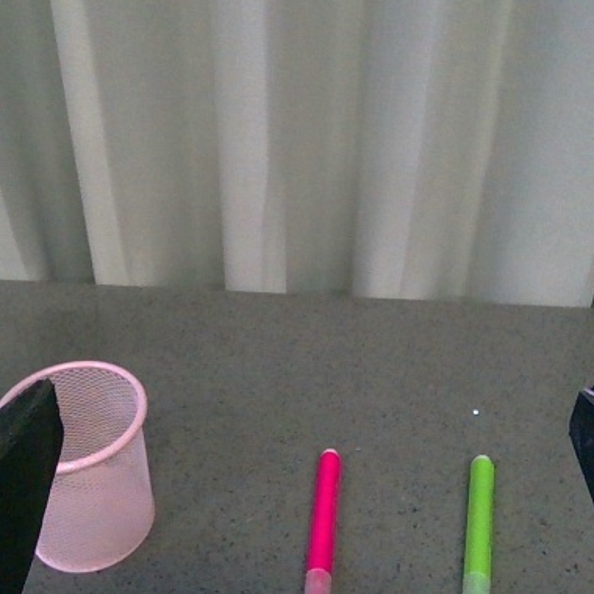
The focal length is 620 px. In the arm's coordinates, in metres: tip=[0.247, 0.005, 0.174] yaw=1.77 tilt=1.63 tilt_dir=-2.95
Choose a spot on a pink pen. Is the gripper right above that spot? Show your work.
Pink pen: pixel (329, 466)
Going straight down, the gripper lands: below the image
Error right in the image ≈ 0.037 m
Error up in the image ≈ 0.248 m
Image right, in the arm's axes = (cos(yaw), sin(yaw)) = (cos(1.77), sin(1.77)) = (-0.198, 0.980)
Image up, in the arm's axes = (-sin(yaw), cos(yaw)) = (-0.980, -0.198)
Move = error right * image right + error up * image up = 0.037 * (-0.198, 0.980) + 0.248 * (-0.980, -0.198) = (-0.250, -0.013) m
New position = tip + move = (0.247, 0.005) + (-0.250, -0.013) = (-0.003, -0.008) m
Distance to move = sqrt((-0.250)^2 + (-0.013)^2) = 0.250 m
Lined up (within 0.02 m)? 0.250 >= 0.02, so no
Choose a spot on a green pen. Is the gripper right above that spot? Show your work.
Green pen: pixel (475, 566)
Going straight down, the gripper lands: below the image
Error right in the image ≈ 0.116 m
Error up in the image ≈ 0.166 m
Image right, in the arm's axes = (cos(yaw), sin(yaw)) = (cos(1.77), sin(1.77)) = (-0.198, 0.980)
Image up, in the arm's axes = (-sin(yaw), cos(yaw)) = (-0.980, -0.198)
Move = error right * image right + error up * image up = 0.116 * (-0.198, 0.980) + 0.166 * (-0.980, -0.198) = (-0.186, 0.081) m
New position = tip + move = (0.247, 0.005) + (-0.186, 0.081) = (0.061, 0.086) m
Distance to move = sqrt((-0.186)^2 + 0.081^2) = 0.203 m
Lined up (within 0.02 m)? 0.203 >= 0.02, so no
